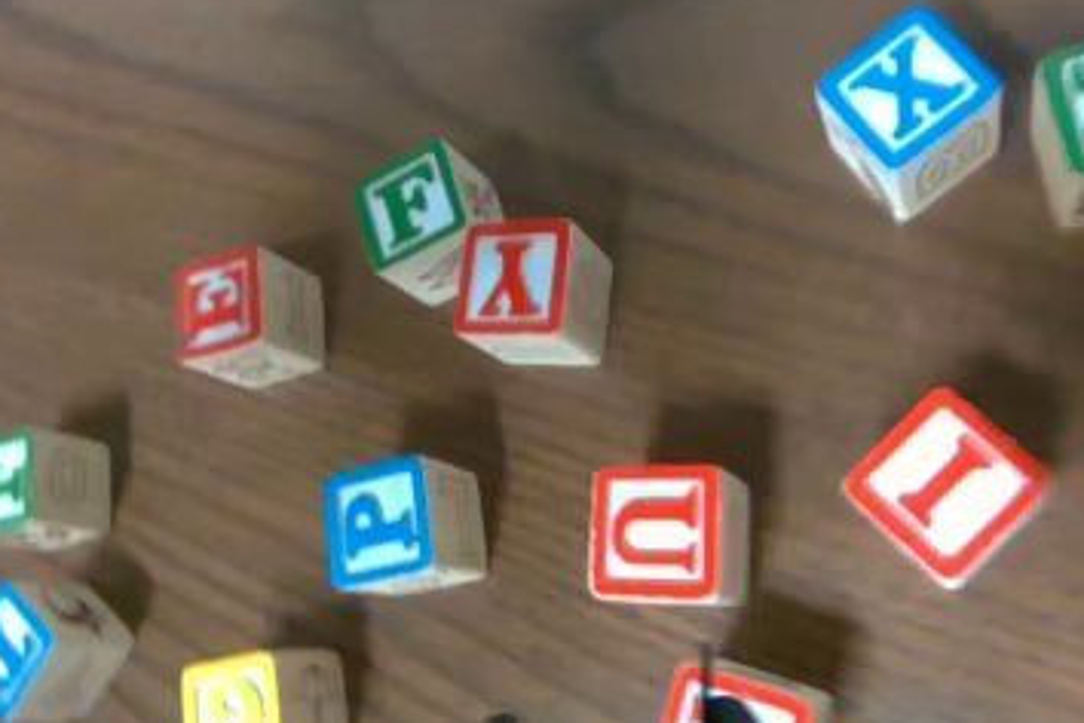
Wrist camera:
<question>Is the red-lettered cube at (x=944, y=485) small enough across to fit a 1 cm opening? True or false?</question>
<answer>false</answer>
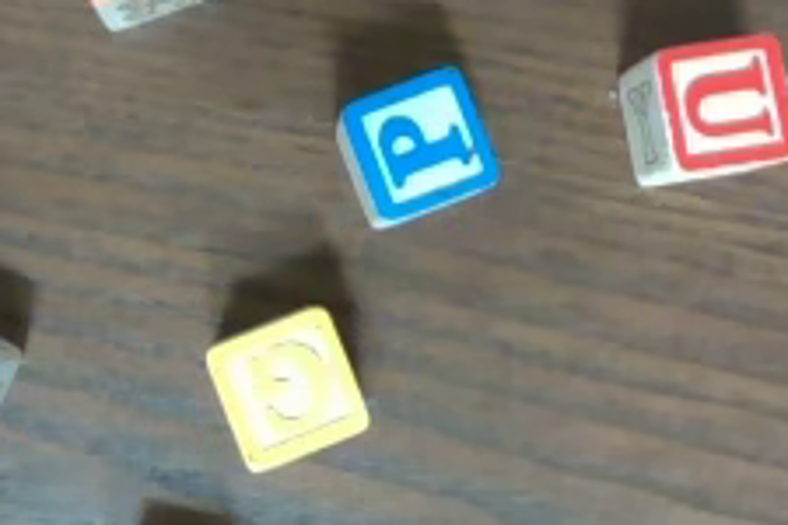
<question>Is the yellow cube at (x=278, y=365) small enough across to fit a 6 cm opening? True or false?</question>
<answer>true</answer>
